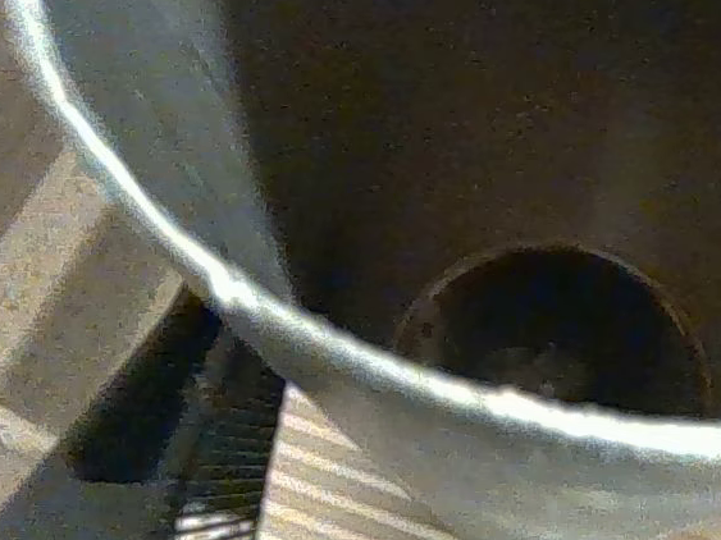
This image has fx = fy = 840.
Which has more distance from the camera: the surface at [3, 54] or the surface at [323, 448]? surface at [3, 54]
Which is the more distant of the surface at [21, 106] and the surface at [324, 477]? surface at [21, 106]
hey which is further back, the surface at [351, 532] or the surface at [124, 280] surface at [124, 280]
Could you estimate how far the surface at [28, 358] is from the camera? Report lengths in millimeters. 204
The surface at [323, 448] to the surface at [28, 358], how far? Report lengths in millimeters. 85
